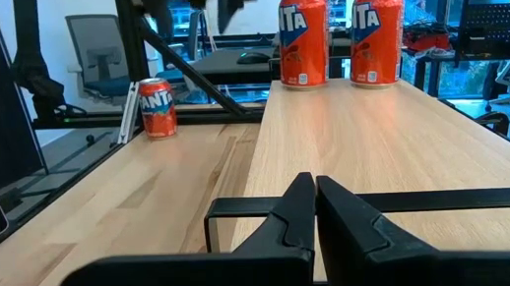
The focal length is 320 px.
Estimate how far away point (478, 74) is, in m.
3.57
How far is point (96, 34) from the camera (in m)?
2.49
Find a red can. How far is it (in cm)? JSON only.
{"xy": [302, 13], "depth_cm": 39.4}
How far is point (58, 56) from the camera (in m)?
2.43
